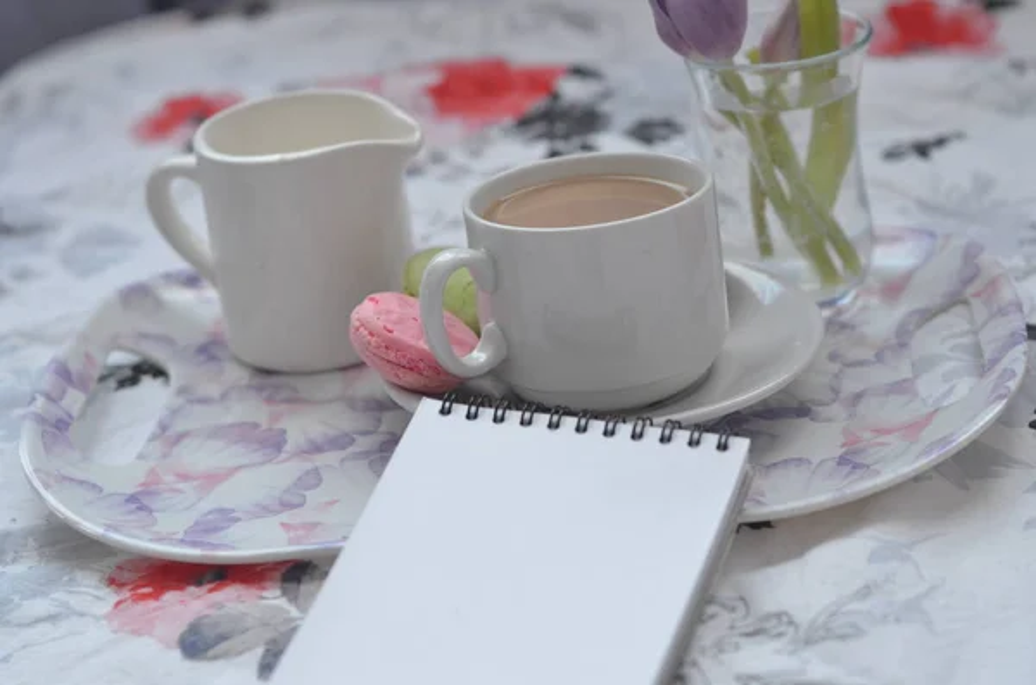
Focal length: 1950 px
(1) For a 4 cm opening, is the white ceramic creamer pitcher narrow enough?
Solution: no
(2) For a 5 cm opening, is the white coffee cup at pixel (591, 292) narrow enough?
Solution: no
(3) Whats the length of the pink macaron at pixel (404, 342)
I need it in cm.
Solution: about 4.1 cm
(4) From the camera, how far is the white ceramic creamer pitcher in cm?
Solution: about 67.9 cm
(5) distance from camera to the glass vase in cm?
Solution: about 68.1 cm
